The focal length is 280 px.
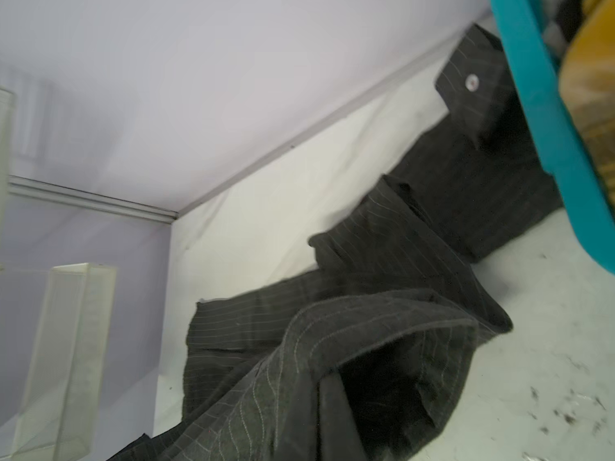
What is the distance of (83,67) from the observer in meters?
0.35

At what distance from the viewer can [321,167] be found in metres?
0.41

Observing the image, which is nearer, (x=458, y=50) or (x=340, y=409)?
(x=340, y=409)

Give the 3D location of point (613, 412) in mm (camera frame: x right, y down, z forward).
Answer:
(203, 113, 178)

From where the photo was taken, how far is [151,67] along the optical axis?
34.9 cm

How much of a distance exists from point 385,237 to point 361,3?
0.23 metres

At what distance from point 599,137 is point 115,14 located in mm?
409

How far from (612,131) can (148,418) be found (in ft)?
2.94

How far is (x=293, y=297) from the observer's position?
393mm

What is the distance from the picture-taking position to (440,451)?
9.60 inches

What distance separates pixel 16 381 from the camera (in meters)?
0.56

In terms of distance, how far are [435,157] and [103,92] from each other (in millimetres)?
442

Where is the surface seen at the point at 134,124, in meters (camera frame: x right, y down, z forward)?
(-0.279, -0.161, 0.454)

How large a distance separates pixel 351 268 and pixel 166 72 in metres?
0.33

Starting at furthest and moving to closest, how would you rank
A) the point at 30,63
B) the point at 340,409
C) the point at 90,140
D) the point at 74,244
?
the point at 74,244, the point at 90,140, the point at 30,63, the point at 340,409

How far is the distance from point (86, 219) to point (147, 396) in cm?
42.7

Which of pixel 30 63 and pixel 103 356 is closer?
pixel 30 63

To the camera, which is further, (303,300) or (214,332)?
(214,332)

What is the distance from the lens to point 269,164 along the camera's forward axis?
1.650ft

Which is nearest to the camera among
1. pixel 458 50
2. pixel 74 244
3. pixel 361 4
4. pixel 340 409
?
pixel 340 409

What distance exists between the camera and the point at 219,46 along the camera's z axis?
321 mm

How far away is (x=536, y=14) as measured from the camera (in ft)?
0.51

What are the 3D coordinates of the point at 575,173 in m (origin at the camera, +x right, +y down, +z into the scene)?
(0.131, -0.026, 0.130)
